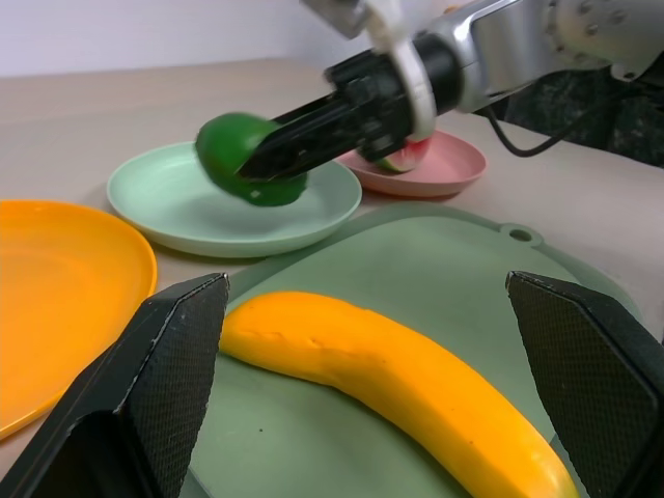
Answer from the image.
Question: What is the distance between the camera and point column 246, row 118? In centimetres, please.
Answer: 24.2 cm

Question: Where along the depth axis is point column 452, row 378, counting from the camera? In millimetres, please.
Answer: 167 mm

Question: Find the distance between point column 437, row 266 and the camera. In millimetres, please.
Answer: 298 mm

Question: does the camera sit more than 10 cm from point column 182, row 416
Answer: no

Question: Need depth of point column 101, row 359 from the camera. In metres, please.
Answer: 0.064 m

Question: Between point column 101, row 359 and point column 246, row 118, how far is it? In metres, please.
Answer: 0.203 m

